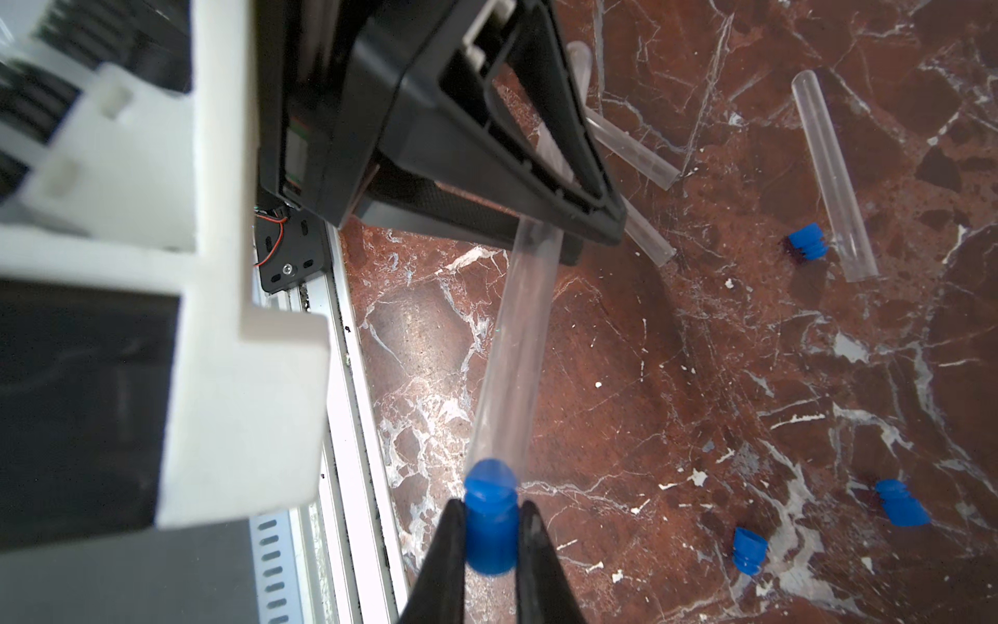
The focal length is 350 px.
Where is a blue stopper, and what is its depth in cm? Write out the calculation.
Position in the image: (490, 482)
Opposite edges: (467, 517), (518, 516)
Apparent span = √((518 − 467)² + (517 − 516)²) = 51 px
Physical span ≈ 1.3 cm
Depth = focal length × physical span / apparent span = 350 × 1.3 / 51 = 8.9 cm
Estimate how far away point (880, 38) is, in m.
0.259
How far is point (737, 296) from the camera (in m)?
0.248
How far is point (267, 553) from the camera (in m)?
0.290
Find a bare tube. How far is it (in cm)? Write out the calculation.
Position in the image: (857, 261)
Opposite edges: (798, 74), (863, 279)
Apparent span = √((863 − 798)² + (279 − 74)²) = 215 px
Physical span ≈ 15.1 cm
Depth = focal length × physical span / apparent span = 350 × 15.1 / 215 = 24.6 cm
